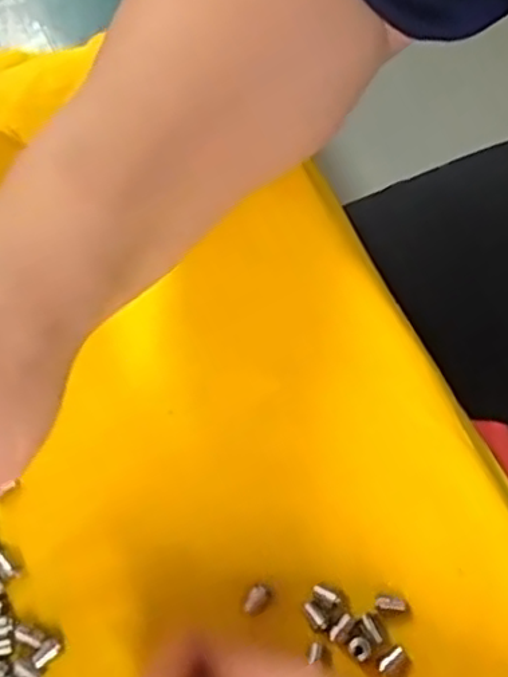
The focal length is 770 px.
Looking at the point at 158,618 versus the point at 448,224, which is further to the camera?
the point at 448,224

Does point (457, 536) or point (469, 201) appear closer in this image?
point (457, 536)

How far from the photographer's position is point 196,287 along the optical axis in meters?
0.271

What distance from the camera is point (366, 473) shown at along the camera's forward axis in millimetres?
272

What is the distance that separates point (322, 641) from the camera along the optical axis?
25.8 centimetres

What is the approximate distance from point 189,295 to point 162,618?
11.1 cm

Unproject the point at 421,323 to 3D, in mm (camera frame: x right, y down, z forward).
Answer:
(104, -9, 467)

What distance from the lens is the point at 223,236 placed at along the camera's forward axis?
0.278 meters

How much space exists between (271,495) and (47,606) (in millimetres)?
86

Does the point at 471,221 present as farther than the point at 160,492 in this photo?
Yes

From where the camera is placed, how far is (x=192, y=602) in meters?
0.269

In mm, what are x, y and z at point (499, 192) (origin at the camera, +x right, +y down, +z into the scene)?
(157, -94, 480)

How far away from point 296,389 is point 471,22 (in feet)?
0.531

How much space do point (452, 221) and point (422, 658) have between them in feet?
0.983

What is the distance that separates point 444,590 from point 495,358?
233 millimetres

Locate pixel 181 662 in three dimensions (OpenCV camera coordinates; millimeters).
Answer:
(-20, 94, 228)

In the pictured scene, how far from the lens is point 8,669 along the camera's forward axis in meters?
0.274

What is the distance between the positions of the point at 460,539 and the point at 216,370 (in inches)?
4.10

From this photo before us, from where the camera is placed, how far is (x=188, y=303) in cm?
27.1

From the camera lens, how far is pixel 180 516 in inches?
10.78

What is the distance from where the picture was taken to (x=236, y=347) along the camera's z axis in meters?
0.277
